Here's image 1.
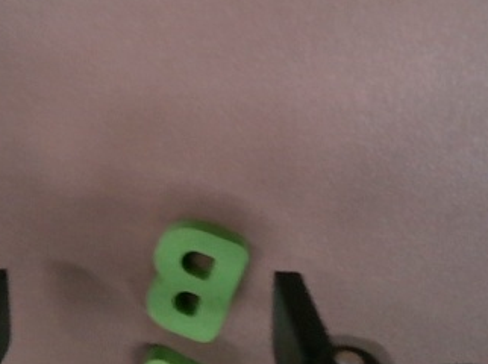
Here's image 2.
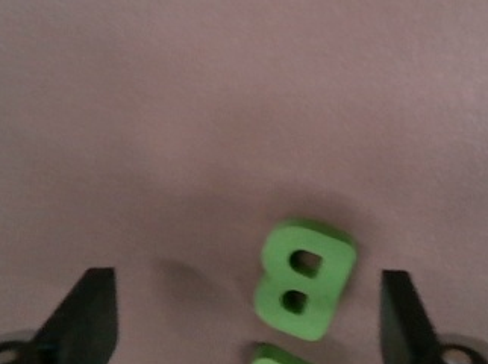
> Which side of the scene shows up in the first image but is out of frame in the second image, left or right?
Right.
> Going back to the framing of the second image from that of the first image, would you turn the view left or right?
Left.
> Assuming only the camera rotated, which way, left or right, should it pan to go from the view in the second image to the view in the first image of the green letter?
Right.
